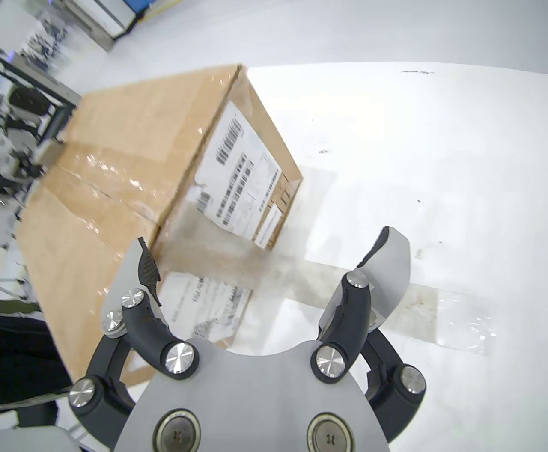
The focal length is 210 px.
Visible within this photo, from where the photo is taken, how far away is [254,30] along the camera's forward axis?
5.153ft

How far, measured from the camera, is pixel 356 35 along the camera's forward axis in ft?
3.519

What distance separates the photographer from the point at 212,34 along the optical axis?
6.235 ft

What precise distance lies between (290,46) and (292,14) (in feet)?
1.153

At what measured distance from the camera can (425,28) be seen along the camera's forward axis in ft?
2.885

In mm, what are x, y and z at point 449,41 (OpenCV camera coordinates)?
(913, -846, 806)

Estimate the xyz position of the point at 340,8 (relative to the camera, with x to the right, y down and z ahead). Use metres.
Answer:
(0.548, -1.371, 1.183)

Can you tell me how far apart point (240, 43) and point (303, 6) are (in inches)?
21.80

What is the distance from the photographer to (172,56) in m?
2.144

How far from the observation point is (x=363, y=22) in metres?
1.071

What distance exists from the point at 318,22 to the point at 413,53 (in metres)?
0.718

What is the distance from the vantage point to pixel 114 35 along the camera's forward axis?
10.617 ft

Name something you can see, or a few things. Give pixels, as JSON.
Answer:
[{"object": "box", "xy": [128, 170]}]

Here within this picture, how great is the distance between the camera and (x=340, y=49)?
110.6 centimetres
